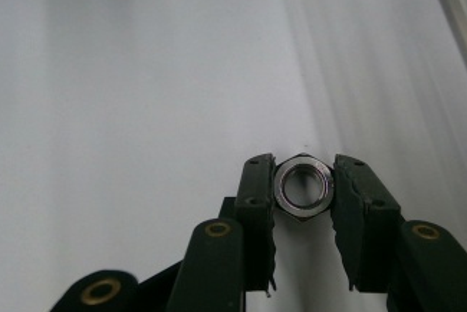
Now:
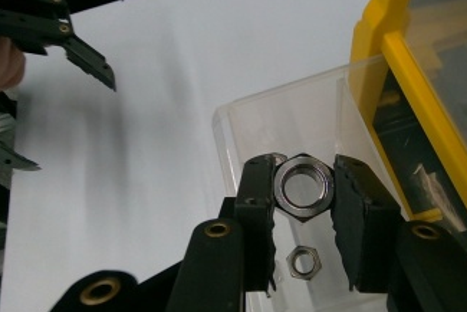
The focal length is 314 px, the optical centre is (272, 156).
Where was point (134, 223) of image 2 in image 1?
[149, 64]
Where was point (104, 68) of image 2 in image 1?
moved
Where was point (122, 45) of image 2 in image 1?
out of view
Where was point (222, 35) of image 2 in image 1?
out of view
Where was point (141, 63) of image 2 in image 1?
out of view
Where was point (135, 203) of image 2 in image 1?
[151, 29]
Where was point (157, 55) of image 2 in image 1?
out of view
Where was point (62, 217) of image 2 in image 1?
[8, 47]
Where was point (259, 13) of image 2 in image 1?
out of view
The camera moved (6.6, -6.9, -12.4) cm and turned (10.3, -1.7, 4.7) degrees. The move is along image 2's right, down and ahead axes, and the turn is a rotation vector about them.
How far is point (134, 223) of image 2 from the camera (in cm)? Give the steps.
In image 1: (149, 64)
Lens distortion: small
With the camera's turn undone = (149, 64) rotated by (-10.3, 1.7, -4.7) degrees = (159, 133)
Disparity in y = 133 - 223 = -90 px
Pixels from centre = 133 - 156 = -23 px
Depth = (focal length × move down - pixels from centre × move ahead) / disparity = (314 × (-6.9) - (-23) × (-12.4)) / (-90) = (-2166.6 - 285.2) / (-90) = -2451.8 / (-90) = 27.2 cm
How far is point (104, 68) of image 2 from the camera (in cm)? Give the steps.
In image 1: it moved, so can't triangulate
Depth by eye ≈ 22.6 cm
